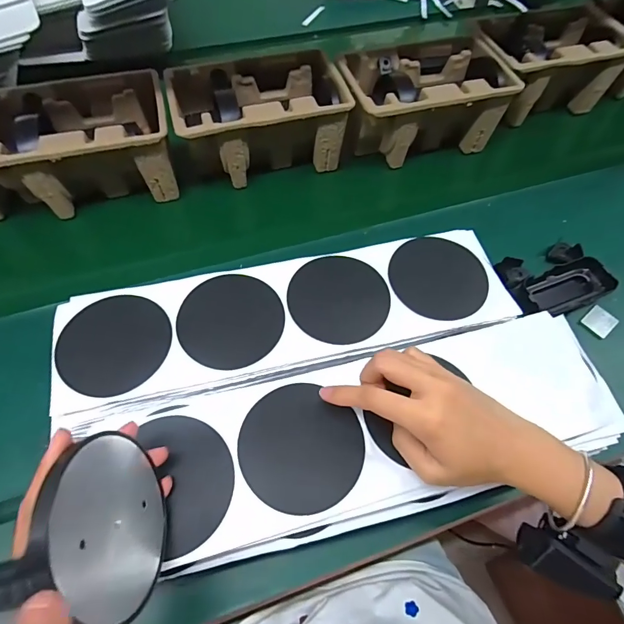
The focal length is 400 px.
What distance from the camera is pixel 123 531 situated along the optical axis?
0.300m

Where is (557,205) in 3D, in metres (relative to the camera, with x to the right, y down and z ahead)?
(0.343, -0.148, 0.555)

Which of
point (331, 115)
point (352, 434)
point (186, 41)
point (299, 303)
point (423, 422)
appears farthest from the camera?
point (186, 41)

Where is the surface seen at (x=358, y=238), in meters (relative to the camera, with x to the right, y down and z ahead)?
(0.061, -0.096, 0.522)

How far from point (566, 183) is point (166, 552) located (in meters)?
0.652

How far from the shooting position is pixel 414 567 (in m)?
0.447

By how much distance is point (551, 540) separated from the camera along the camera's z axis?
0.282 metres

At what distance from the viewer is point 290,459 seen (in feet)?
0.998

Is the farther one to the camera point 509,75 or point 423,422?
point 509,75

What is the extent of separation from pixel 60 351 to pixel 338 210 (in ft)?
1.434

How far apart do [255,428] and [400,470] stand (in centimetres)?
11.4

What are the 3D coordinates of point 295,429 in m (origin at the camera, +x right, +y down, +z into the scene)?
(-0.013, 0.093, 0.315)

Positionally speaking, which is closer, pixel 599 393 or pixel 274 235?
pixel 599 393

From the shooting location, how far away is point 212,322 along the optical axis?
1.177 ft

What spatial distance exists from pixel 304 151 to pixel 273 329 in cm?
34.1

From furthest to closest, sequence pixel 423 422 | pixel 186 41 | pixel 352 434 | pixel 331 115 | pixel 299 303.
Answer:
pixel 186 41 → pixel 331 115 → pixel 299 303 → pixel 352 434 → pixel 423 422

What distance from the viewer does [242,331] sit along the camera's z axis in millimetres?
356

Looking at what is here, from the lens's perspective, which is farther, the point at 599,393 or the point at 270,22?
the point at 270,22

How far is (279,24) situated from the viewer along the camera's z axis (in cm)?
78.3

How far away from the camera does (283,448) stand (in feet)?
1.007

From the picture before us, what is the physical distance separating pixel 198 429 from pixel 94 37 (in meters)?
0.703

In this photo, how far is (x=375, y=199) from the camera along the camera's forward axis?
0.627 metres

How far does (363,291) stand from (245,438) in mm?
171
